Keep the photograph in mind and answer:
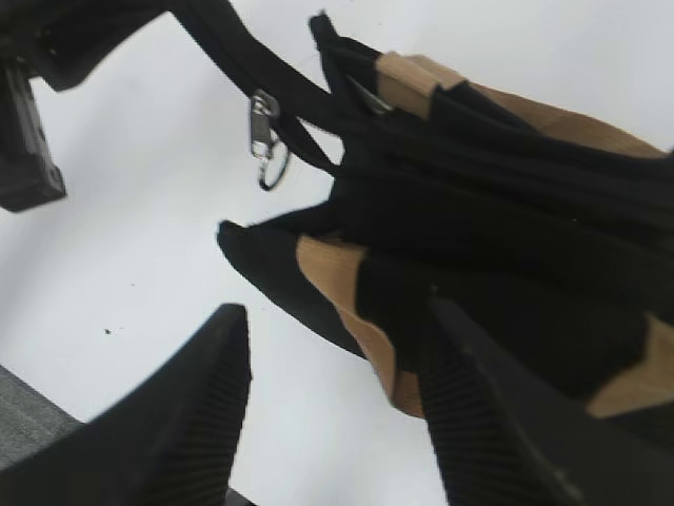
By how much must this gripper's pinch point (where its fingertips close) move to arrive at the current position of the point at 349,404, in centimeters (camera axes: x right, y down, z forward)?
(0.8, 9.7, 25.2)

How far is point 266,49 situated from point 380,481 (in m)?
0.30

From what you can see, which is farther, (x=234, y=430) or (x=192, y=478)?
(x=234, y=430)

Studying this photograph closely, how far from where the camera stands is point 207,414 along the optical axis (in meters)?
0.09

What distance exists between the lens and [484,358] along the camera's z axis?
0.294 ft

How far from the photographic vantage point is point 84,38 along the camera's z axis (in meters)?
0.20

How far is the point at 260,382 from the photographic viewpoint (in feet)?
1.28

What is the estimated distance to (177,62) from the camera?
0.46 meters

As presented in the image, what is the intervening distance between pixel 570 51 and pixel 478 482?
15.11 inches

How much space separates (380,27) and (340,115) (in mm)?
243

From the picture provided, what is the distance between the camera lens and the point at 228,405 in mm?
101

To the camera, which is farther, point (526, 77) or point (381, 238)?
point (526, 77)

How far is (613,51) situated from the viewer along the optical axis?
0.38 meters

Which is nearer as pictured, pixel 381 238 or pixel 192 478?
pixel 192 478

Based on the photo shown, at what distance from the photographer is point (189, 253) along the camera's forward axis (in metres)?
0.43

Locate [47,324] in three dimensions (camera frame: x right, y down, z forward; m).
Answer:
(-0.250, 0.077, 0.447)

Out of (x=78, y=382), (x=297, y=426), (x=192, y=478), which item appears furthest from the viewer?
(x=78, y=382)

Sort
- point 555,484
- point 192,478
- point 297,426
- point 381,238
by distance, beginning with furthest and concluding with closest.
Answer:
1. point 297,426
2. point 381,238
3. point 192,478
4. point 555,484

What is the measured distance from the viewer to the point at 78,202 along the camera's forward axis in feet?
1.51

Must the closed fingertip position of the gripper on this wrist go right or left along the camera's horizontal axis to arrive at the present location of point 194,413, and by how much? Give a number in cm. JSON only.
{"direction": "left", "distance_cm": 2.1}

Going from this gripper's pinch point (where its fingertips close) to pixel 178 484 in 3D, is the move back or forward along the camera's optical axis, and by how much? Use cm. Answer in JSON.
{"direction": "back", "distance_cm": 4.9}

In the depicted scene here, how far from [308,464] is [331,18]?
35.4cm

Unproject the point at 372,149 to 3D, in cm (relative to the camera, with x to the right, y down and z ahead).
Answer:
(1.5, -3.7, 22.8)

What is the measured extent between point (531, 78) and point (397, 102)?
0.21 m

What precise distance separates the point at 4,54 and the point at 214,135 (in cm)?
25.6

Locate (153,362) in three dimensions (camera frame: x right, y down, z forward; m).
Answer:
(-0.150, 0.103, 0.418)

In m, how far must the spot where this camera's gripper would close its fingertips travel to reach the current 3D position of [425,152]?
0.12
